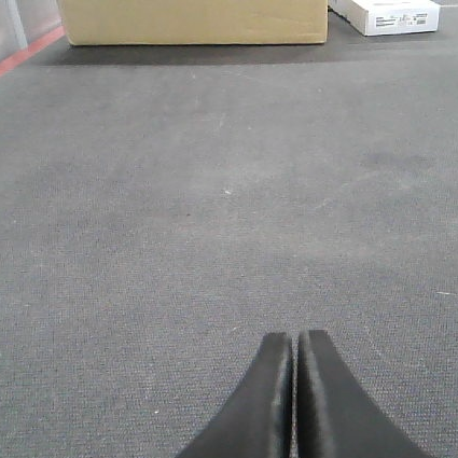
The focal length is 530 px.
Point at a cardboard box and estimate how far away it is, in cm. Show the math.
Pixel: (194, 19)
Edges: (63, 23), (327, 23)
Span in the image = 327 - 63 = 264 px
Actual span ≈ 45.6 cm
Depth = focal length × actual span / span in the image = 530 × 45.6 / 264 = 91.5 cm
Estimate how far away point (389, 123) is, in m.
0.62
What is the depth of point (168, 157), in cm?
54.9
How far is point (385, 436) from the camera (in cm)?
7.6
